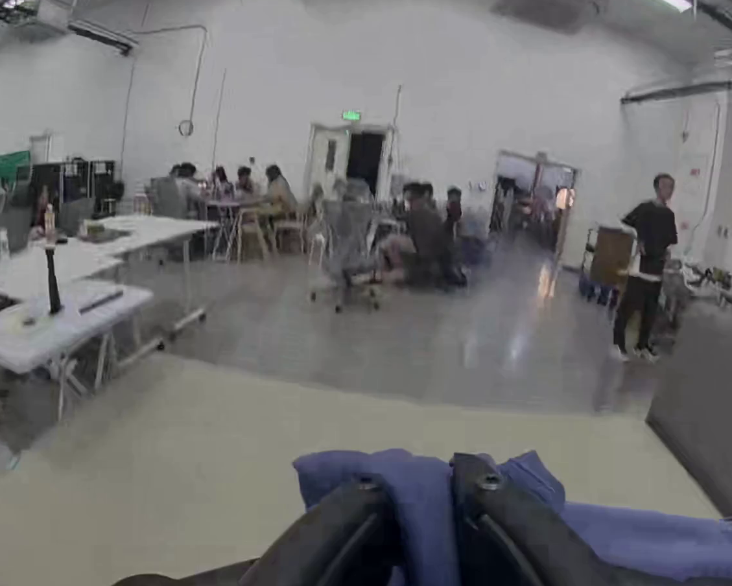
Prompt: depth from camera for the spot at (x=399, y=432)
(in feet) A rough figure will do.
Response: 3 ft.

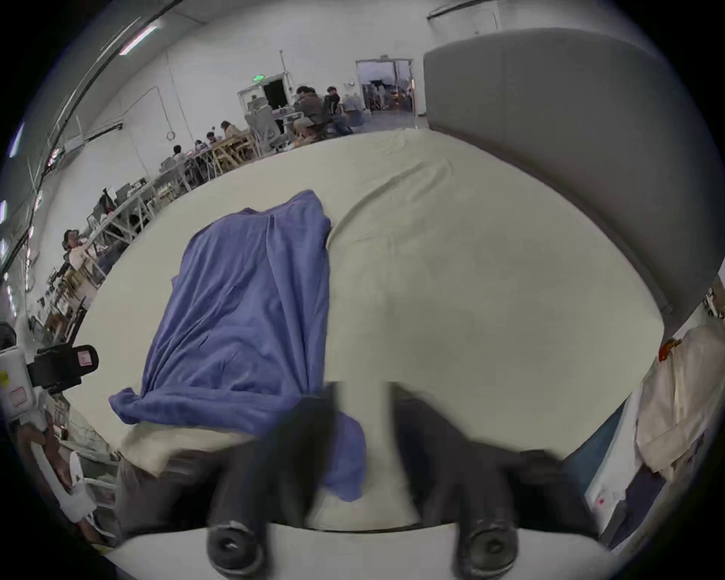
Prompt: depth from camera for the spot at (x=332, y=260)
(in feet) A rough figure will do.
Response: 1 ft.

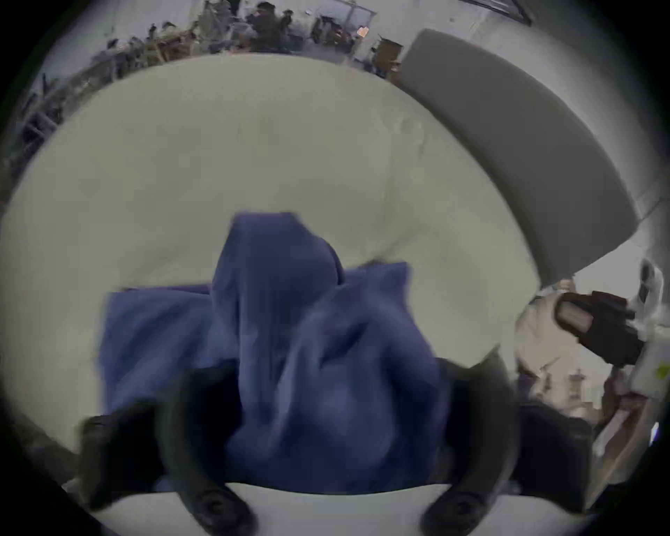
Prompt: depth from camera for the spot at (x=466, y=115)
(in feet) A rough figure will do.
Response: 2 ft.

